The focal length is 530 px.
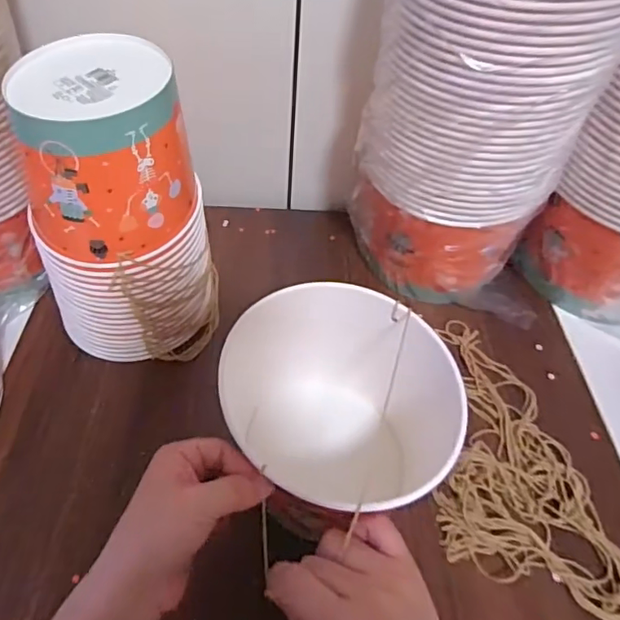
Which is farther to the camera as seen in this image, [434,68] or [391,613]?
[434,68]

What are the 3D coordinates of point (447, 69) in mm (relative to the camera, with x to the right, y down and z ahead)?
(99, -176, 380)

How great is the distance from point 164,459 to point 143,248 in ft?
0.535

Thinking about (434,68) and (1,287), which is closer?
(434,68)

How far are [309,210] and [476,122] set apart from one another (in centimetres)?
32.5

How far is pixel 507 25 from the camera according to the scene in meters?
0.344

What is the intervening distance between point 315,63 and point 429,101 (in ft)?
0.574

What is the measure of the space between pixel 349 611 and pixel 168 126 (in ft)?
1.046

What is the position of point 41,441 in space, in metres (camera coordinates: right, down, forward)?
(-0.248, 0.120, 0.481)

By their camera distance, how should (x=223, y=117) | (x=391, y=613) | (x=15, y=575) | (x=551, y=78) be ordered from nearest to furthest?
(x=391, y=613) → (x=551, y=78) → (x=15, y=575) → (x=223, y=117)

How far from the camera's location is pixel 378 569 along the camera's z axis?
336 millimetres

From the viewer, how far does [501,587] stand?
0.469 meters

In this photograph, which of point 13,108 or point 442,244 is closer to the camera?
point 13,108

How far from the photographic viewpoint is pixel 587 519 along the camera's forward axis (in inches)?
19.81

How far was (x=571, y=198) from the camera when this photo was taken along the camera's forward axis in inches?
20.48

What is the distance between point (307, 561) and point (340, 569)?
0.062 feet

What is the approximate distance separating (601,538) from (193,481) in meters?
0.326

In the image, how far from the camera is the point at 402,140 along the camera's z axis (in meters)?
0.459

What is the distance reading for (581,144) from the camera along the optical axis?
47.7 centimetres

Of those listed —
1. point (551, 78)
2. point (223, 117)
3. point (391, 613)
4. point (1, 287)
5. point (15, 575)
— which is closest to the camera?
point (391, 613)

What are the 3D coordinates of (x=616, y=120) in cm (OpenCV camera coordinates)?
(23.8, -15.6, 45.1)

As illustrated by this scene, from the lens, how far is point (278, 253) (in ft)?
2.095

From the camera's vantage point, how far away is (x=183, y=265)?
475 mm
